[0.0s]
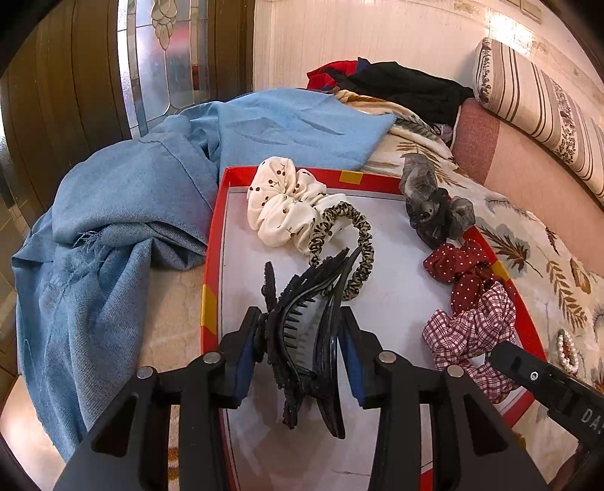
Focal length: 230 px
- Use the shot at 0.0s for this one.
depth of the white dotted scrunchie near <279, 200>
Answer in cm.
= 16.8
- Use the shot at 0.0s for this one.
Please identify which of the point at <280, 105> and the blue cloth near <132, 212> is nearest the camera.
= blue cloth near <132, 212>
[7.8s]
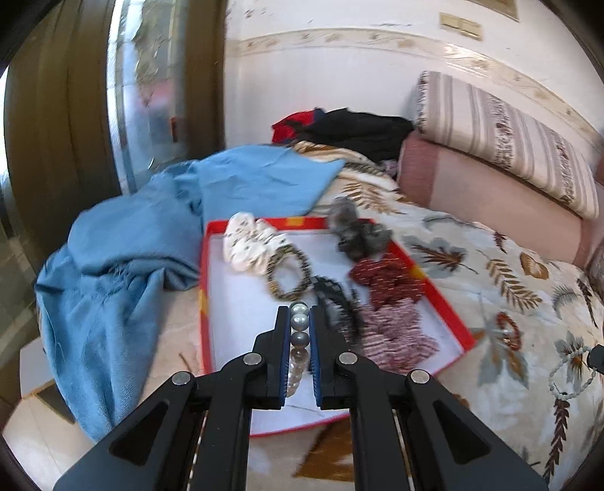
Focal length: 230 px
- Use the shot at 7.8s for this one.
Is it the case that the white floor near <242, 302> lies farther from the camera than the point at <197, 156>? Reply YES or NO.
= NO
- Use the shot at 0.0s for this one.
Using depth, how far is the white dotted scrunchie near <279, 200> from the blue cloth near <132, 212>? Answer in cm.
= 11.1
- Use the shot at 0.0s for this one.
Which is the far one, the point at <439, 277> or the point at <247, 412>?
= point at <439, 277>
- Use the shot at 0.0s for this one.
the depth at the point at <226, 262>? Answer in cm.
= 16.3
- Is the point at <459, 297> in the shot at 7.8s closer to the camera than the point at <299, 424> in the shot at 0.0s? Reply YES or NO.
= NO
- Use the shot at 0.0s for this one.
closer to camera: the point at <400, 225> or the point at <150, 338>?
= point at <150, 338>
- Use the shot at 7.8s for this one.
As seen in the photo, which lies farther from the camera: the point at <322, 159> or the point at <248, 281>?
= point at <322, 159>
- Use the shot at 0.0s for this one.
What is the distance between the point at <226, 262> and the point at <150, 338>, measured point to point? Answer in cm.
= 8.0
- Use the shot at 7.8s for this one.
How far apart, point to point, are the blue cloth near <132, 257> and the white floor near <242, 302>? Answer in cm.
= 14.0
